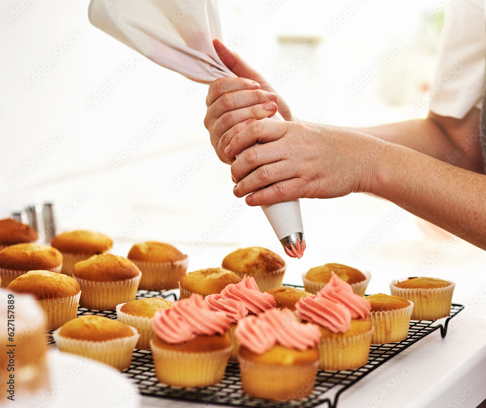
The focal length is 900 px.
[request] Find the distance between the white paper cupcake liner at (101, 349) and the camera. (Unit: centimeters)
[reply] Roughly 73.3 centimeters.
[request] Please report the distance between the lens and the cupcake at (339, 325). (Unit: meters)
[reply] Roughly 0.762 meters.
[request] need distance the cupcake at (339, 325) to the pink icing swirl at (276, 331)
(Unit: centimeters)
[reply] Roughly 7.0 centimeters.
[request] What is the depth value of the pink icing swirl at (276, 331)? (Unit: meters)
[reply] Roughly 0.719 meters.
